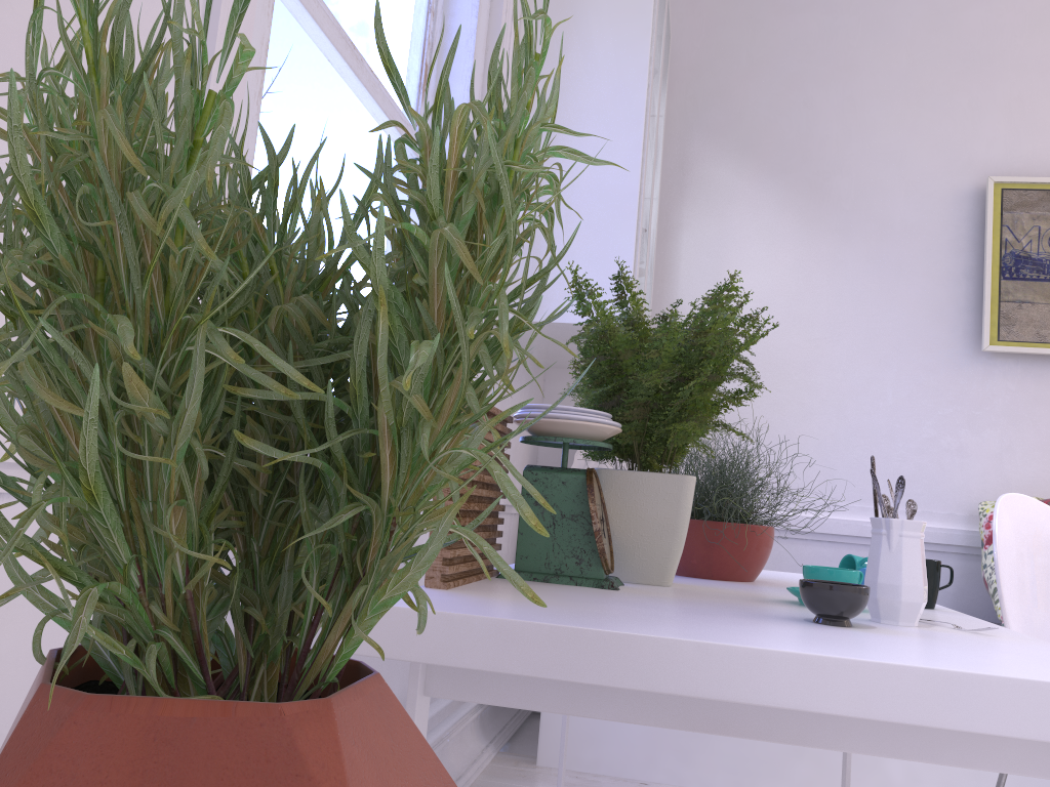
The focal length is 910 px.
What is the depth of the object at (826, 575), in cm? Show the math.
Edges: (791, 594), (863, 569)
Physical size ≈ 11.0 cm
Size in pixels = √((863 - 791)² + (594 - 569)²) = 76 px
Distance from the camera = focal length · physical size / size in pixels = 910 · 11.0 / 76 = 131.7 cm
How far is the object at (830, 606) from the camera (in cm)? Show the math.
Edges: (800, 592), (868, 599)
Physical size ≈ 8.1 cm
Size in pixels = √((868 - 800)² + (599 - 592)²) = 68 px
Distance from the camera = focal length · physical size / size in pixels = 910 · 8.1 / 68 = 108.4 cm
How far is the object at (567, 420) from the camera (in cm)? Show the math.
Edges: (513, 416), (621, 426)
Physical size ≈ 16.3 cm
Size in pixels = √((621 - 513)² + (426 - 416)²) = 108 px
Distance from the camera = focal length · physical size / size in pixels = 910 · 16.3 / 108 = 137.3 cm
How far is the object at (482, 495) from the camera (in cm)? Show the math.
Edges: (510, 416), (444, 589)
Physical size ≈ 24.9 cm
Size in pixels = √((510 - 444)² + (589 - 416)²) = 185 px
Distance from the camera = focal length · physical size / size in pixels = 910 · 24.9 / 185 = 122.5 cm
